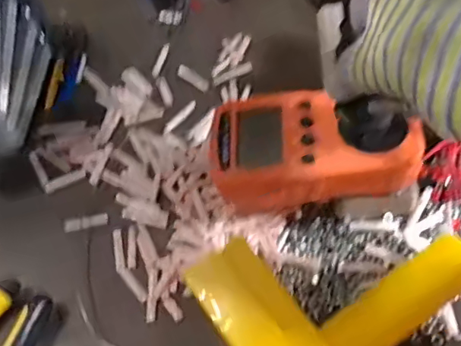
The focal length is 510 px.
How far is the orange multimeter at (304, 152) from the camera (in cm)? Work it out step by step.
Edge pixels: (208, 161), (424, 134)
True size ≈ 13.6 cm
Size in pixels = √((424 − 208)² + (161 − 134)²) = 218 px
Depth = focal length × true size / size in pixels = 510 × 13.6 / 218 = 31.8 cm
